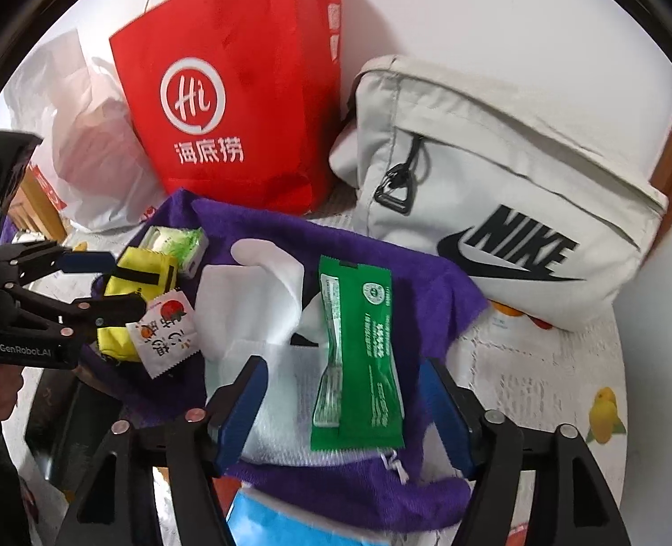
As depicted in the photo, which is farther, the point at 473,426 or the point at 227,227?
the point at 227,227

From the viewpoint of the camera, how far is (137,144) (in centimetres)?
28.2

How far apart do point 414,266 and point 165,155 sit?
30.7 centimetres

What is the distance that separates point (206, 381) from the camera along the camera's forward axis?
161 mm

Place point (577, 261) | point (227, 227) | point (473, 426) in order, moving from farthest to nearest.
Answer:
point (227, 227)
point (577, 261)
point (473, 426)

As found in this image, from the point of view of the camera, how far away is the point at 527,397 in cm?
17.7

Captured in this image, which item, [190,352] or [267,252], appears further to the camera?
[190,352]

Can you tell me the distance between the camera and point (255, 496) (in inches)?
4.12

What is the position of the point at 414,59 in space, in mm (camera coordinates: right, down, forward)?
(57, -163, 156)

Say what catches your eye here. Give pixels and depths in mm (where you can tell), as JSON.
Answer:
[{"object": "tablecloth", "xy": [540, 379], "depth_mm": 185}, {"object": "packet", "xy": [165, 339], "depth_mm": 193}, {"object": "green sachet", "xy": [357, 357], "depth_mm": 159}, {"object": "blue pack", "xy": [304, 535]}]

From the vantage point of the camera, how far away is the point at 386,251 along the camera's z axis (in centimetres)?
23.3

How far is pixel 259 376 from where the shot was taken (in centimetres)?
10.0

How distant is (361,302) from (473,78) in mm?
194

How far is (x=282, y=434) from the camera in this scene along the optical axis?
0.15m

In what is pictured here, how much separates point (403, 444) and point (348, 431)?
0.04 m

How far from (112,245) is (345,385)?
0.38m

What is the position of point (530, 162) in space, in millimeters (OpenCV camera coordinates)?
(143, -85, 155)

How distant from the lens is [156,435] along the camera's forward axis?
2.49 inches
